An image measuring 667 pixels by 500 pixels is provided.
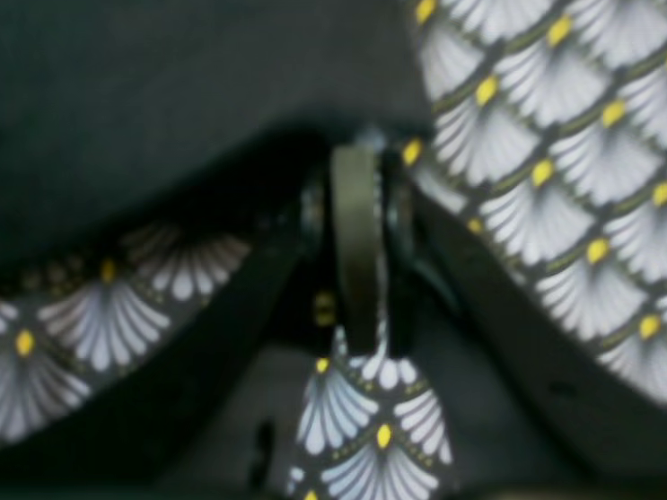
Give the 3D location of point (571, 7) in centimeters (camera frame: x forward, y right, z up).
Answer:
(13.2, 6.8, 6.9)

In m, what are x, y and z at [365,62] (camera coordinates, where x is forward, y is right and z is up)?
(0.127, 0.009, 0.050)

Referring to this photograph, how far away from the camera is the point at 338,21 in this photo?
12.5cm

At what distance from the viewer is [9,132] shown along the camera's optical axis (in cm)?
12.5

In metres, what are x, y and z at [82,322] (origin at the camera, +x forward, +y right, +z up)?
(0.136, -0.065, -0.019)

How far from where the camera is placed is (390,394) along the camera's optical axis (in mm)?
141

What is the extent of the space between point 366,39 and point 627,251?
0.098 m

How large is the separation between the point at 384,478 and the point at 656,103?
135 mm

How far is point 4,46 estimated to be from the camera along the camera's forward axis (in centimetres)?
12.3

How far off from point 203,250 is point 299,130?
0.041 meters

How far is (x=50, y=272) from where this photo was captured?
13.5cm

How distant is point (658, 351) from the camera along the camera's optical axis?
144 millimetres

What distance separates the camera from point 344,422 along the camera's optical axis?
14.1 cm

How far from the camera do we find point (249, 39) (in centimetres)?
12.3

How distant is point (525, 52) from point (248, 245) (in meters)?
0.095

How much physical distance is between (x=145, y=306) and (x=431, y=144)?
0.089 metres

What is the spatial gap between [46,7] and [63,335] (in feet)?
0.270

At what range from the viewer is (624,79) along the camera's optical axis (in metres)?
0.134
